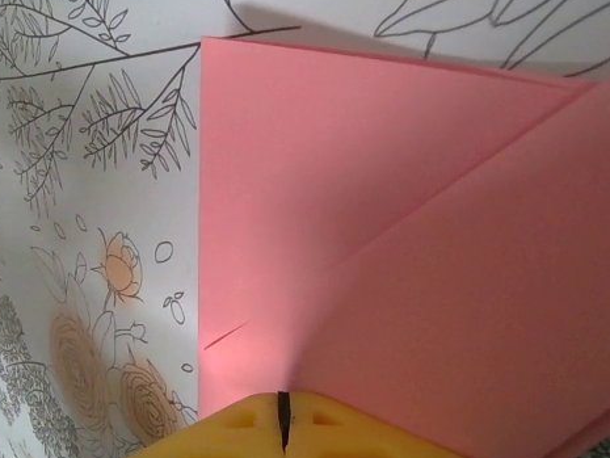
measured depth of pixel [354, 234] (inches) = 3
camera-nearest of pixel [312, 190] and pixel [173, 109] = pixel [312, 190]
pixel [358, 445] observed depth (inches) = 3
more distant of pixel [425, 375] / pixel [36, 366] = pixel [36, 366]
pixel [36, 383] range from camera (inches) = 8
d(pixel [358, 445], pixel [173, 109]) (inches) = 3
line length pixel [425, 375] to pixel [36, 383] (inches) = 7
